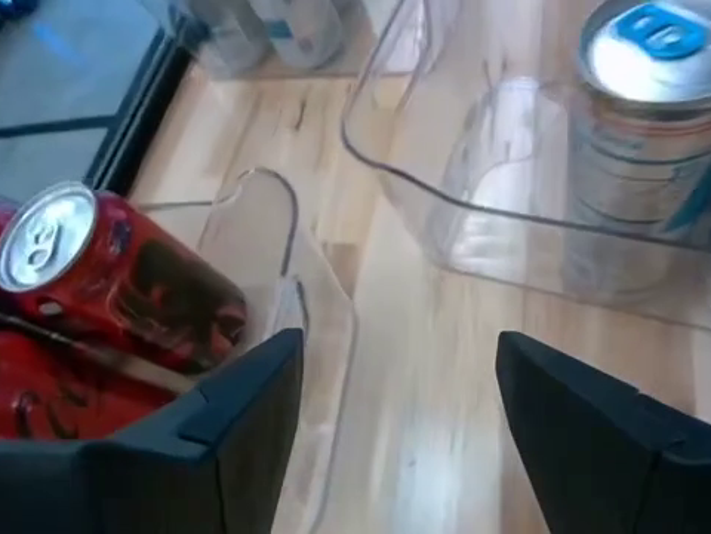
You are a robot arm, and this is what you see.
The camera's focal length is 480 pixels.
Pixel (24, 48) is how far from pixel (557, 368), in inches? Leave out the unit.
131.4
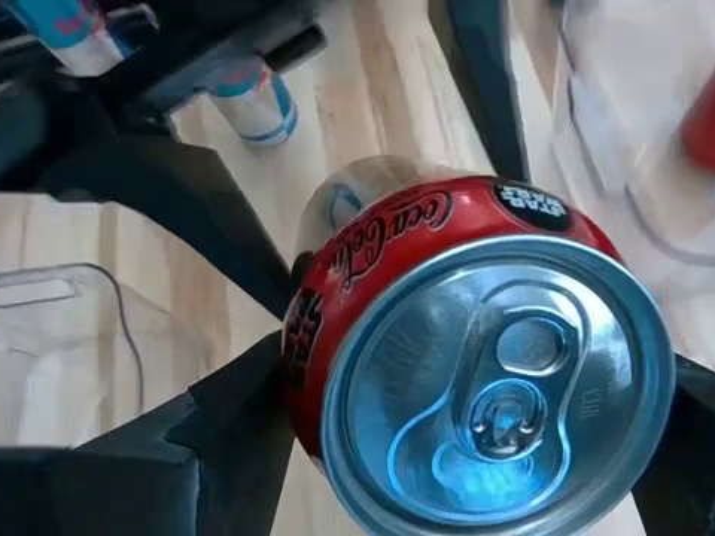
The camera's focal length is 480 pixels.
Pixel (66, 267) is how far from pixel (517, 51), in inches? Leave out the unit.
15.7
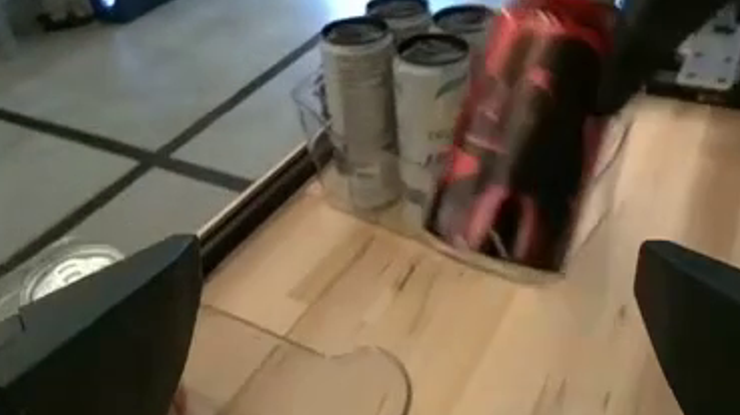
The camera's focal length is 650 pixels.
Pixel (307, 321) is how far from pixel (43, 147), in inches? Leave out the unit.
88.9
